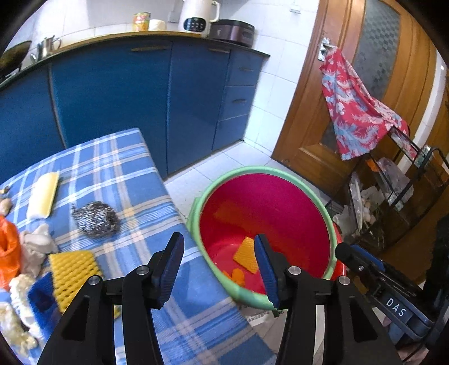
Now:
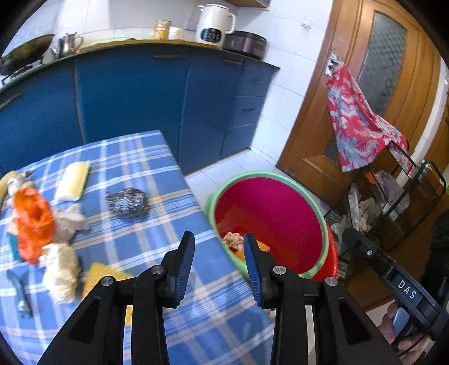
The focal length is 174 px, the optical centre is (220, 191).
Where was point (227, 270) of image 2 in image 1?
[216, 298]
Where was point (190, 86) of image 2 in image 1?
[174, 78]
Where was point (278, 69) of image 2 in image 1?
[268, 56]
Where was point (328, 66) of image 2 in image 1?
[321, 51]
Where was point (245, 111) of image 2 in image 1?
[236, 102]
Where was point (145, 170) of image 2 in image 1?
[117, 176]
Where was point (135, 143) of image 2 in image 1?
[110, 144]
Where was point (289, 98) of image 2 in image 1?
[281, 85]
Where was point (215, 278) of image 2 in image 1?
[200, 309]
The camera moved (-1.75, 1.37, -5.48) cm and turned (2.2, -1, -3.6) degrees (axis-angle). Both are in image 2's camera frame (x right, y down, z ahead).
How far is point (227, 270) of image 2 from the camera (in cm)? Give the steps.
Match in image 1: (216, 298)
Lens distortion: too large to triangulate
Estimated depth ≈ 20.0 cm
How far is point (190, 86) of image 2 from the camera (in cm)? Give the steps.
Match in image 1: (174, 78)
Lens distortion: too large to triangulate
Estimated depth ≈ 67.5 cm
